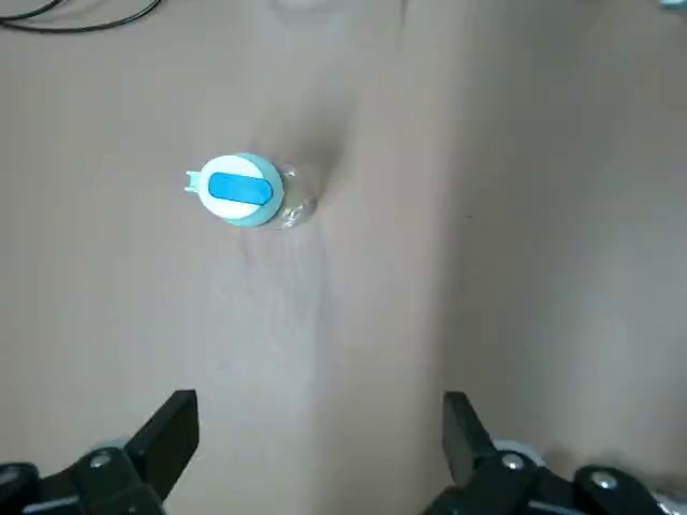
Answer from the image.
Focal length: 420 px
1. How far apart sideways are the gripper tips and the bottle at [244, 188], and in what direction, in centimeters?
left by 7.9 centimeters
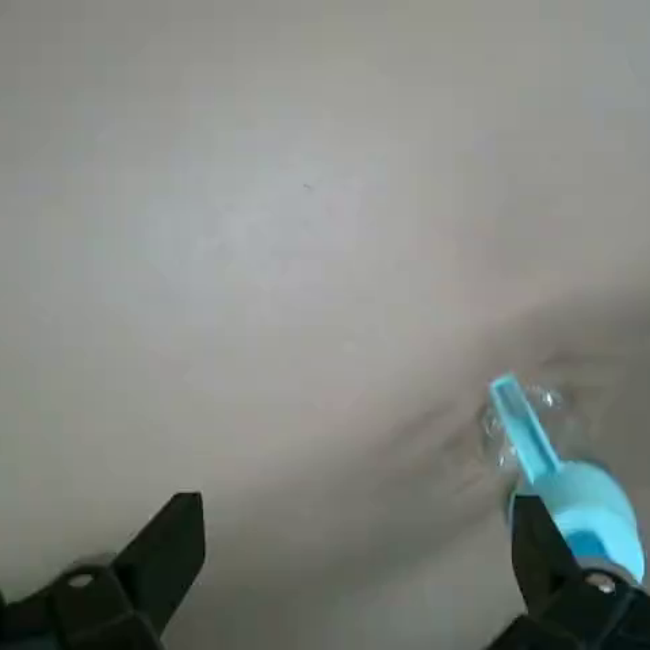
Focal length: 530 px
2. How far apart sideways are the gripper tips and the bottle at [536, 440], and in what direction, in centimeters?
right by 9.0 centimeters
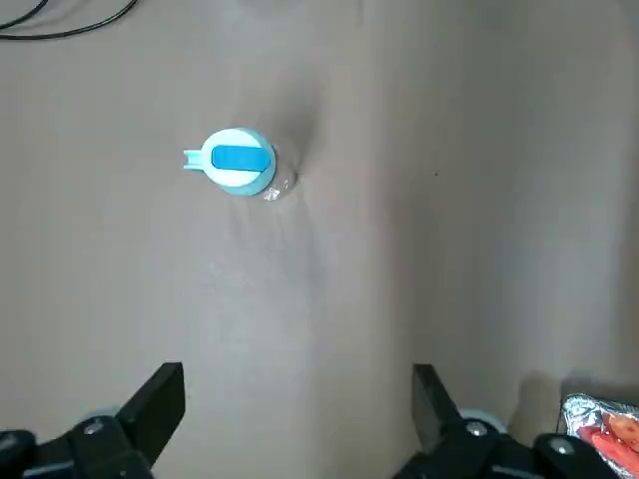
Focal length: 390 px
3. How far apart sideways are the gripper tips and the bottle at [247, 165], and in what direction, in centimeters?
left by 6.3 centimeters
